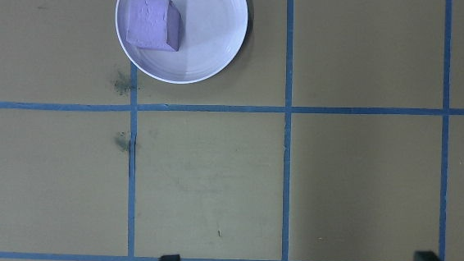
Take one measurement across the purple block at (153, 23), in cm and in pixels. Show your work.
Actual span ~ 7.0 cm
Endpoints: (129, 22), (178, 25)
Span in the image = sqrt((178 - 129)**2 + (25 - 22)**2) = 49 px
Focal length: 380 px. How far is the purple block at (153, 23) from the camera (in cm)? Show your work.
Depth = focal length * actual span / span in the image = 380 * 7.0 / 49 = 54.3 cm
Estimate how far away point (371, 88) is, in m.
0.582
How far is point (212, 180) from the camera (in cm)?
58.9
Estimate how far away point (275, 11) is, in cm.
58.6
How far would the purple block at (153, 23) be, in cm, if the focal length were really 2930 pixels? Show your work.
Depth = focal length * actual span / span in the image = 2930 * 7.0 / 49 = 418.6 cm
